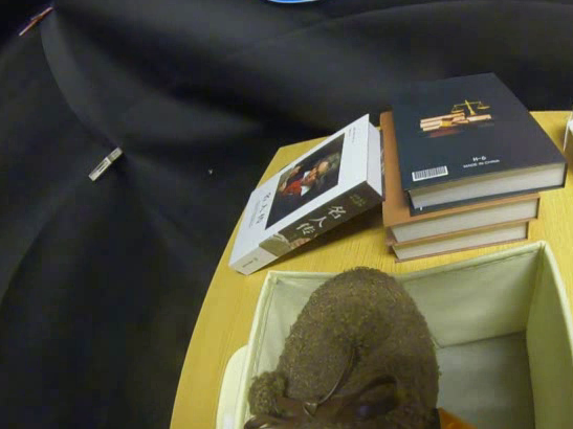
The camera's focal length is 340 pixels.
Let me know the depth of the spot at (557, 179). 266 mm.
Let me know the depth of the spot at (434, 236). 351 mm.
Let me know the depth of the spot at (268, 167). 760 mm.
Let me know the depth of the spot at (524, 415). 192 mm.
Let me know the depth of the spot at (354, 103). 696 mm.
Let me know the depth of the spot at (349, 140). 469 mm.
